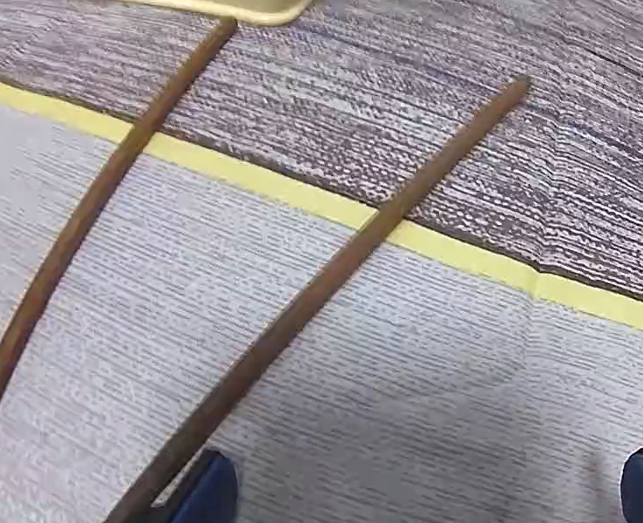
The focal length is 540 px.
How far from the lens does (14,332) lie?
13.3cm

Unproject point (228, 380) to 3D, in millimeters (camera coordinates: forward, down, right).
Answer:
(133, 29, -24)

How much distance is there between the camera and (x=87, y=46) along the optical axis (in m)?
0.213

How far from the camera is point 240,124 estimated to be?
0.187m

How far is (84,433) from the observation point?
0.122 metres

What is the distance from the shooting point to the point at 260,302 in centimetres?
14.7

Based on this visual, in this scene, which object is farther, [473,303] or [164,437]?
[473,303]

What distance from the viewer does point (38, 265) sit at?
5.84 inches

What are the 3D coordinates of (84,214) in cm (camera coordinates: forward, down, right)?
(15.6, -1.5, -7.4)

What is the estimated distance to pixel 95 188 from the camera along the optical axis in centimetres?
16.2

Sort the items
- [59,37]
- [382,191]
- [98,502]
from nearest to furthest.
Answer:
[98,502] < [382,191] < [59,37]

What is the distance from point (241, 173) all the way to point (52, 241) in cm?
6.5

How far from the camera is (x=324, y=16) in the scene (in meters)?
0.234

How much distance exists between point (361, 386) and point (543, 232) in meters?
0.084

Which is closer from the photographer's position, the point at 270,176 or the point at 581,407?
the point at 581,407

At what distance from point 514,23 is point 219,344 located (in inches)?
8.75

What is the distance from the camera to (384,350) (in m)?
0.140

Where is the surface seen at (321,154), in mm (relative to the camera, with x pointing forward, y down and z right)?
(181, -36, -1)

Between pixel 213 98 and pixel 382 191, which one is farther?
pixel 213 98

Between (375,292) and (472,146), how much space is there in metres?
0.076

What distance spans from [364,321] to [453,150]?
8.0cm

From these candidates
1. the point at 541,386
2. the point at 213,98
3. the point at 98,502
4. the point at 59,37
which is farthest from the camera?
the point at 59,37

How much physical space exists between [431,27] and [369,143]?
0.309 feet
